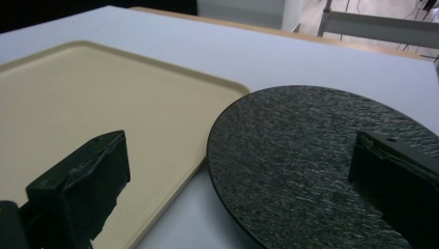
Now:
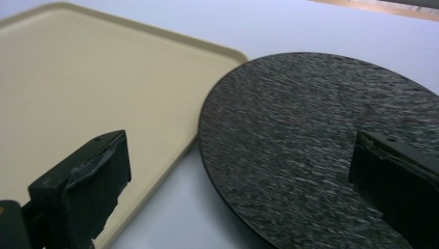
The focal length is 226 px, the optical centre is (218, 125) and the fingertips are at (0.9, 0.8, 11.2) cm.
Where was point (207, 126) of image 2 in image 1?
[215, 149]
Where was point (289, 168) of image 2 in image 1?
[289, 188]
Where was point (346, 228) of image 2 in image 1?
[343, 242]
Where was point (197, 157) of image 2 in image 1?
[205, 177]
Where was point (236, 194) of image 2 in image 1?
[242, 210]
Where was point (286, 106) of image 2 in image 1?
[285, 133]
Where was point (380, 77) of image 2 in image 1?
[369, 107]
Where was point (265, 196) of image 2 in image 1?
[269, 213]
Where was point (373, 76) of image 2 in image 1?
[362, 106]
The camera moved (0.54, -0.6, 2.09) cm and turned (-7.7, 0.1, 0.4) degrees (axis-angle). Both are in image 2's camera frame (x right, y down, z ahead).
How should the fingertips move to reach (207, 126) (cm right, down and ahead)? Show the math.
In image 1: (215, 149)
Lens distortion: small
Corrected for the turn = (215, 149) rotated by (7.7, -0.1, -0.4) degrees = (215, 119)
Disparity in x = 215 − 207 = 8 px, too small to triangulate
Depth ≈ 17.7 cm
Right of the camera = (x − centre x) × depth ÷ focal length = (207 − 218) × 17.7 ÷ 226 = -0.9 cm
Down from the camera = (y − centre y) × depth ÷ focal length = (126 − 125) × 17.7 ÷ 226 = 0.1 cm
From the fingertips = (right, down, depth) − fingertips = (-0.9, 0.1, 17.7) − (0.9, 0.8, 11.2) = (-1.8, -0.7, 6.5) cm
If I closed now, would that point be between the fingertips? no
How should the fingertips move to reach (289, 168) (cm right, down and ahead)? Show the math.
In image 1: (289, 188)
Lens distortion: small
Corrected for the turn = (289, 188) rotated by (7.7, -0.1, -0.4) degrees = (287, 156)
Disparity in y = 156 − 168 = -12 px
Pixels from centre = 156 − 125 = 31 px
Depth = (focal length × move down − pixels from centre × move ahead) ÷ disparity = (226 × (-0.6) − 31 × 2.09) ÷ (-12) = (-135.6 − 64.79) ÷ (-12) = -200.39 ÷ (-12) = 16.7 cm
Right of the camera = (x − centre x) × depth ÷ focal length = (289 − 218) × 16.7 ÷ 226 = 5.2 cm
Down from the camera = (y − centre y) × depth ÷ focal length = (168 − 125) × 16.7 ÷ 226 = 3.2 cm
From the fingertips = (right, down, depth) − fingertips = (5.2, 3.2, 16.7) − (0.9, 0.8, 11.2) = (4.3, 2.4, 5.5) cm
If I closed now, would that point be between the fingertips? no
